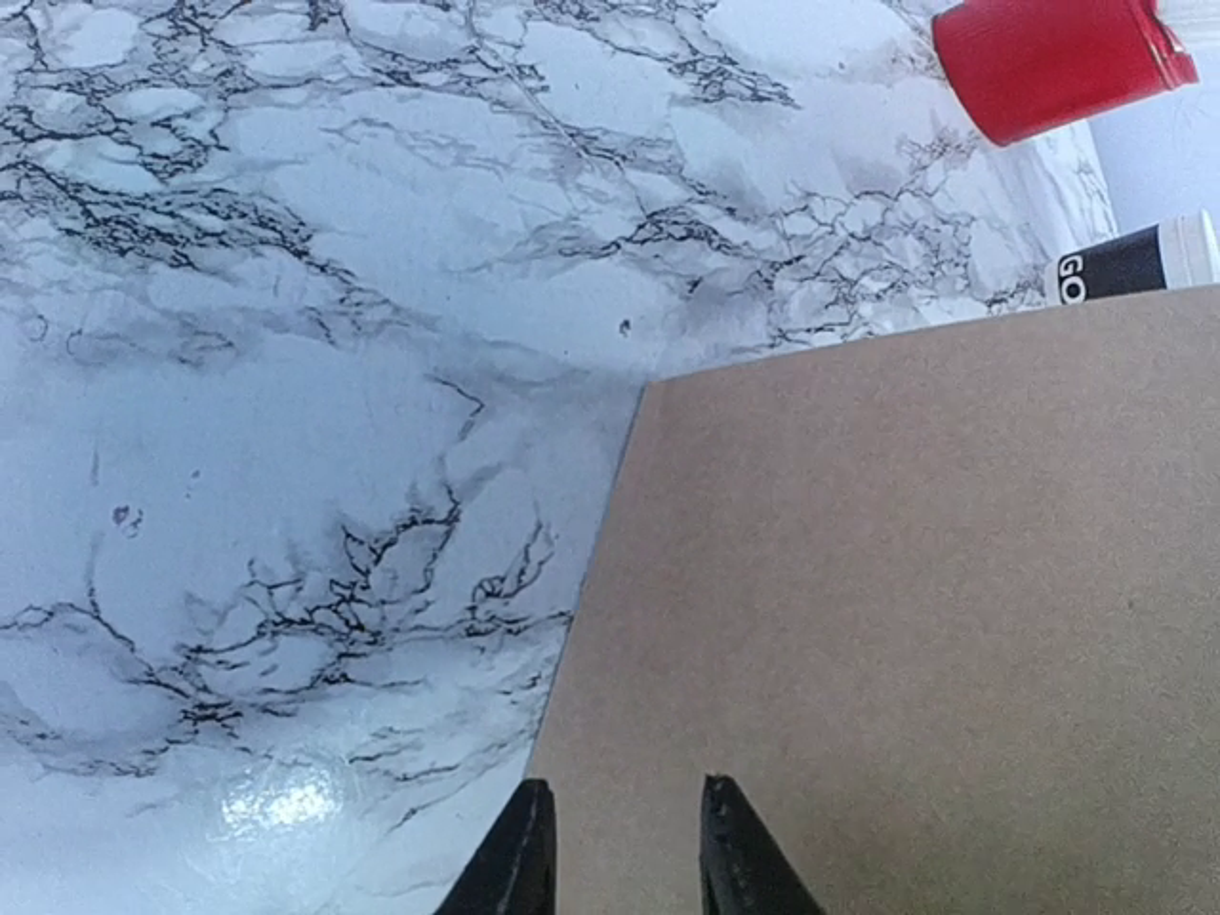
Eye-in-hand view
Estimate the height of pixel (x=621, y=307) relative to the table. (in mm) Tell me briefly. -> Relative to the table, the height of pixel (x=621, y=307) is 0 millimeters.
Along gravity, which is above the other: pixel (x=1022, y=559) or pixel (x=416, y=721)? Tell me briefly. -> The one that's higher is pixel (x=1022, y=559).
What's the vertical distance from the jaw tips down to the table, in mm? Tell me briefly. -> The fingertips are 78 millimeters off the table.
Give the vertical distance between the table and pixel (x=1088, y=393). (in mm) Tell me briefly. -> Pixel (x=1088, y=393) is 126 millimeters above the table.
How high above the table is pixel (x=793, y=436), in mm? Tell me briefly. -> Measured up from the table, pixel (x=793, y=436) is at 64 millimeters.
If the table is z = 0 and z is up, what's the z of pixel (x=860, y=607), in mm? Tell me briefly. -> Relative to the table, the height of pixel (x=860, y=607) is 89 millimeters.
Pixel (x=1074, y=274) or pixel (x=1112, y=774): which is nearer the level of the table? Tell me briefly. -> The one that's lower is pixel (x=1074, y=274).
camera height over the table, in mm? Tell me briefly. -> The lens's height over the table is 159 millimeters.
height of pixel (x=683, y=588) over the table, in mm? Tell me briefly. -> Relative to the table, the height of pixel (x=683, y=588) is 41 millimeters.
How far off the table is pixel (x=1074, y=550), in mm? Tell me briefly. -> Measured up from the table, pixel (x=1074, y=550) is at 126 millimeters.
